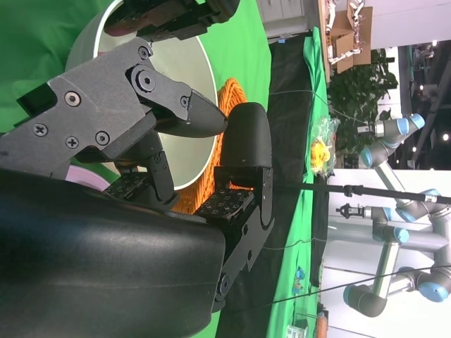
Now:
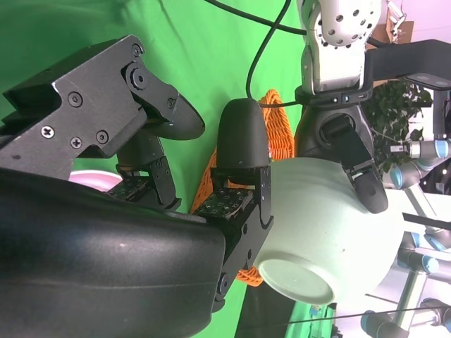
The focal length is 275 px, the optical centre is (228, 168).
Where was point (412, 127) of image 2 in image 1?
[381, 108]
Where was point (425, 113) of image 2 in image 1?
[391, 94]
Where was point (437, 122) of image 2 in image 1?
[405, 103]
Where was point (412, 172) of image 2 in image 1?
[380, 151]
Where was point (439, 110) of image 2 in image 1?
[405, 91]
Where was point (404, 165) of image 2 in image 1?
[373, 145]
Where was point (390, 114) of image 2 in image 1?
[359, 98]
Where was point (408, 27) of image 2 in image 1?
[367, 13]
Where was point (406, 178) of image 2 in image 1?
[376, 157]
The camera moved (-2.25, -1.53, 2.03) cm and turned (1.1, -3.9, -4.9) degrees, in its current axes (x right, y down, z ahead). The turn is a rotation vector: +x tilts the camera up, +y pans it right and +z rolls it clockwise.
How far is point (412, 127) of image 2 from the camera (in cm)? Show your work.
In image 1: (381, 108)
Lens distortion: small
Corrected for the turn = (381, 108) rotated by (-1.1, 3.9, 4.9) degrees = (410, 126)
Disparity in x = 410 - 412 = -2 px, too small to triangulate
Estimated depth ~ 411.9 cm
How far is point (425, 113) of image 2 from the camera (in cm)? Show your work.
In image 1: (391, 94)
Lens distortion: small
Corrected for the turn = (391, 94) rotated by (-1.1, 3.9, 4.9) degrees = (422, 112)
Disparity in x = 422 - 425 = -3 px, too small to triangulate
Estimated depth ~ 425.6 cm
